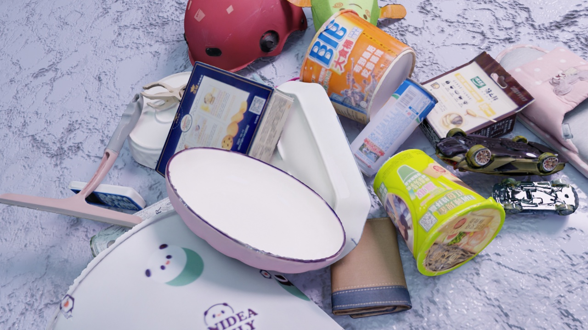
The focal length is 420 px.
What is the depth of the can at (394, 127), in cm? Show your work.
Edges: (424, 88), (358, 165)
Real span ≈ 13.6 cm
Span in pixels = √((424 - 358)² + (165 - 88)²) = 101 px
Distance = focal length · real span / span in pixels = 420 · 13.6 / 101 = 56.6 cm
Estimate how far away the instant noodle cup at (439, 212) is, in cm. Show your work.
Edges: (407, 149), (469, 260)
Real span ≈ 14.9 cm
Span in pixels = √((469 - 407)² + (260 - 149)²) = 127 px
Distance = focal length · real span / span in pixels = 420 · 14.9 / 127 = 49.3 cm
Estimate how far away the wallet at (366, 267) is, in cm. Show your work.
Edges: (371, 218), (370, 316)
Real span ≈ 11.8 cm
Span in pixels = √((371 - 370)² + (316 - 218)²) = 98 px
Distance = focal length · real span / span in pixels = 420 · 11.8 / 98 = 50.6 cm
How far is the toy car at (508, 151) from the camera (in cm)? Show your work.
Edges: (435, 145), (566, 161)
Real span ≈ 16.0 cm
Span in pixels = √((566 - 435)² + (161 - 145)²) = 132 px
Distance = focal length · real span / span in pixels = 420 · 16.0 / 132 = 50.9 cm
